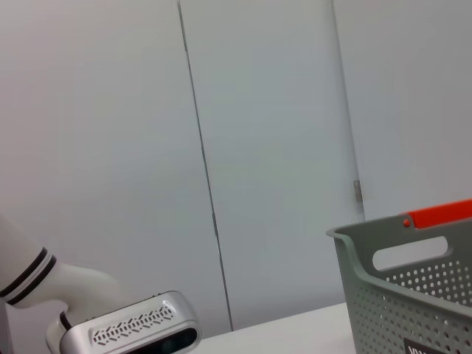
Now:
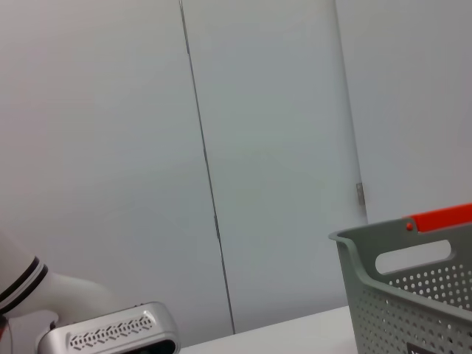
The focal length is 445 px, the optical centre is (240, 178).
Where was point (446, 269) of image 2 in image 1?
[443, 265]
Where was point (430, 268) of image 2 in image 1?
[427, 265]
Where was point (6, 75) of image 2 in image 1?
[3, 73]
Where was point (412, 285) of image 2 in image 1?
[409, 282]
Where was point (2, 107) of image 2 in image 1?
[0, 105]
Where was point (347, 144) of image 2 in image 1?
[345, 141]
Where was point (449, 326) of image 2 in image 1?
[446, 321]
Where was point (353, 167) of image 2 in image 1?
[351, 164]
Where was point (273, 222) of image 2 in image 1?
[271, 219]
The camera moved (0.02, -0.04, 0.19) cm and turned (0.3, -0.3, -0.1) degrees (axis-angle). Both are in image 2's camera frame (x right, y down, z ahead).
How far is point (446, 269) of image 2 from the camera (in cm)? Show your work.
In image 1: (443, 265)
Lens distortion: small
With the camera's turn undone = (443, 265) rotated by (-0.3, 0.3, 0.1) degrees = (446, 268)
Shift in y = 268 - 269 = -1 px, too small to triangulate
Depth: about 57.5 cm
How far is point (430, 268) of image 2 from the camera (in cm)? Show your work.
In image 1: (427, 265)
Lens distortion: small
With the camera's turn undone = (427, 265) rotated by (-0.3, 0.3, 0.1) degrees = (430, 268)
Shift in x = 430 - 430 = 0 px, too small to triangulate
Depth: about 57.0 cm
